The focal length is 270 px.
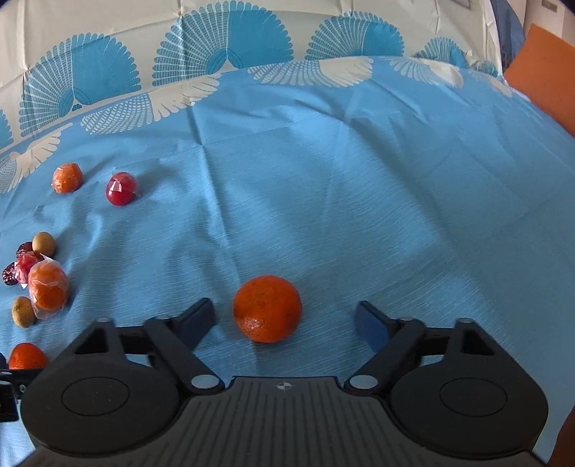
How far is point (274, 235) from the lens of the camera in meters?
0.197

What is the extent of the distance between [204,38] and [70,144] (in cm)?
29.8

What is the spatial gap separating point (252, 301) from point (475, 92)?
2.183 ft

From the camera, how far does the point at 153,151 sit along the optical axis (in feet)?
0.892

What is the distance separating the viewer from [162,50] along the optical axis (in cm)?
35.9

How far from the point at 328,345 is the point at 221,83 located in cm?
43.3

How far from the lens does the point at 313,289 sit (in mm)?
168

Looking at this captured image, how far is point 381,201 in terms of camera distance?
209 millimetres

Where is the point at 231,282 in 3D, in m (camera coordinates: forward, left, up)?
(0.172, 0.035, -0.027)

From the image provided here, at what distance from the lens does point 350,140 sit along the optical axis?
26.0 cm

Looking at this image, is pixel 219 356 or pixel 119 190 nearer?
pixel 219 356

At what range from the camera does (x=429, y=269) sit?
169 millimetres

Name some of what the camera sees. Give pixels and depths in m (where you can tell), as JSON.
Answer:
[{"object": "blue patterned cloth", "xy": [359, 179], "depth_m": 0.228}, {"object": "orange cushion", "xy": [546, 72]}]

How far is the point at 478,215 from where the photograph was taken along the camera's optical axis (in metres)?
0.209

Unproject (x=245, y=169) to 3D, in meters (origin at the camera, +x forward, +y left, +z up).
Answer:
(0.245, 0.038, 0.067)

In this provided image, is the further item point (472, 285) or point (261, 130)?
point (261, 130)

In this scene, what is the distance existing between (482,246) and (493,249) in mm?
12

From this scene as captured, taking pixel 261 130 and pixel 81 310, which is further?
pixel 261 130
